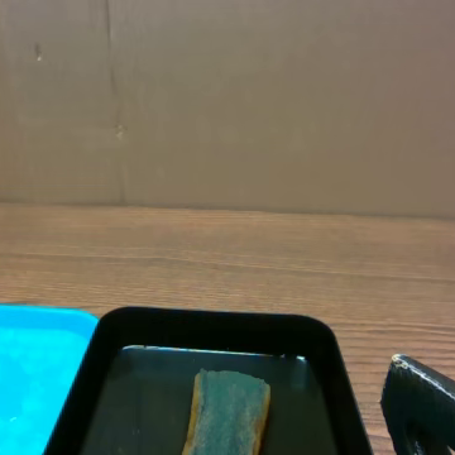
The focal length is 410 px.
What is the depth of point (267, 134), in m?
0.586
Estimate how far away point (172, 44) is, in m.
0.543
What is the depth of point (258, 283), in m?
0.457
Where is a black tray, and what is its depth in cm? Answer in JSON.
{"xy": [153, 346], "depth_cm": 35.9}
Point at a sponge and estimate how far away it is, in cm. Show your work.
Pixel: (231, 393)
Endpoints: (190, 410), (264, 422)
Size in pixels = sqrt((264 - 190)^2 + (422 - 410)^2) = 75 px
True size ≈ 4.9 cm
Distance from the camera = focal length * true size / size in pixels = 410 * 4.9 / 75 = 26.8 cm
